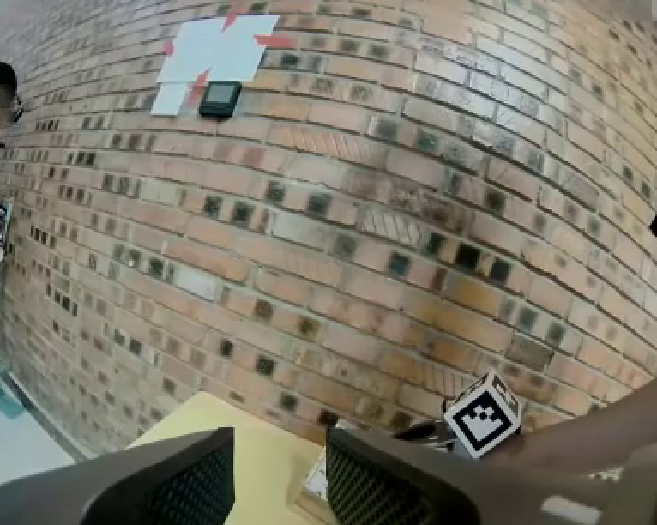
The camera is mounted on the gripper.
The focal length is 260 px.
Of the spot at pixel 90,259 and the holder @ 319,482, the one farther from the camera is the spot at pixel 90,259.
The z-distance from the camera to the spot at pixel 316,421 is 51 centimetres.
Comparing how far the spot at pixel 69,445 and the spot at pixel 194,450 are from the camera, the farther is the spot at pixel 69,445.
